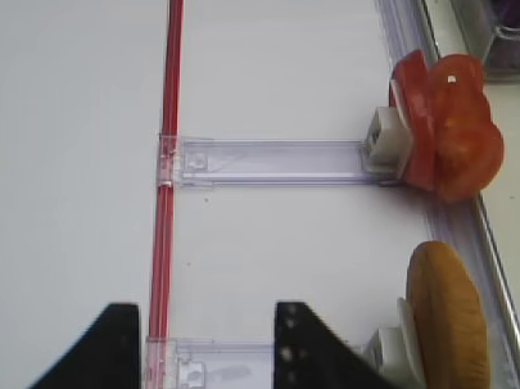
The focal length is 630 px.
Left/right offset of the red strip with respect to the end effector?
0.9 inches left
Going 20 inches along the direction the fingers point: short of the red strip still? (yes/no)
No
